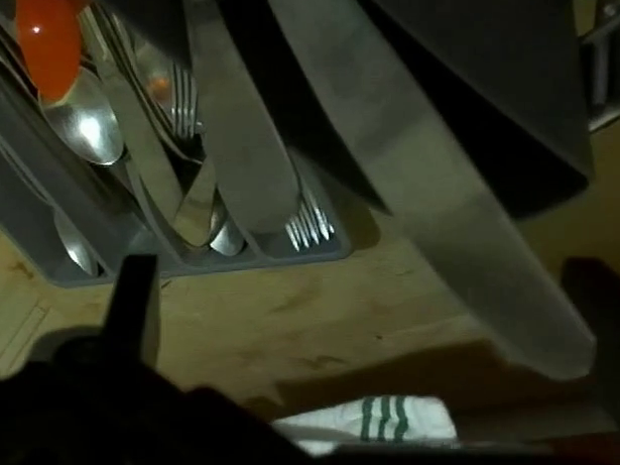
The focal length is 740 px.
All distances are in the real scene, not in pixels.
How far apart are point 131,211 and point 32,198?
0.078m

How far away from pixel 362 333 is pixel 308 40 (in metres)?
0.396

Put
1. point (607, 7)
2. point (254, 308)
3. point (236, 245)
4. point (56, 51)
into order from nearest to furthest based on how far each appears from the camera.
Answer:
point (607, 7), point (56, 51), point (236, 245), point (254, 308)

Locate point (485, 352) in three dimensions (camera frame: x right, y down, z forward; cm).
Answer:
(11.6, 8.0, 52.0)

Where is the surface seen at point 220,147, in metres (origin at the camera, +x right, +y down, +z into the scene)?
(-0.024, -0.022, 0.193)

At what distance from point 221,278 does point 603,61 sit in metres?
0.358

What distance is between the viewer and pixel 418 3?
0.188 m

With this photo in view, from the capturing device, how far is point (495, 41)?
206 mm

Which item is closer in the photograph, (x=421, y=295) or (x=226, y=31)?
(x=226, y=31)

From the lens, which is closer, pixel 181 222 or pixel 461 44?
pixel 461 44

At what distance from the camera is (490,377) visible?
540 millimetres

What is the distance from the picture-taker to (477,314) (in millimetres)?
146

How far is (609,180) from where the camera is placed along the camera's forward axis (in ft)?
1.281

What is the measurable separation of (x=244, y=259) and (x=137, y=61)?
0.137 metres

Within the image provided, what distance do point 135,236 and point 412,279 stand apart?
0.195 metres

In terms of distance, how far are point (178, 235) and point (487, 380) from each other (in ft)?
0.792

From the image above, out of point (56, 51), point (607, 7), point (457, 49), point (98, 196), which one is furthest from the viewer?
point (98, 196)

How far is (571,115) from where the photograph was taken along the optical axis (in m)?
0.209

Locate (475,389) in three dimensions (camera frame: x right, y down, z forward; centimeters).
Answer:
(11.6, 11.2, 55.6)

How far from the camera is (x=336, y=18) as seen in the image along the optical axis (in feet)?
0.545

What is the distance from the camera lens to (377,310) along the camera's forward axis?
1.712ft

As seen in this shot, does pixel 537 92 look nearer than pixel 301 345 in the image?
Yes

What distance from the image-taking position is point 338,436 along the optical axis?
405 millimetres
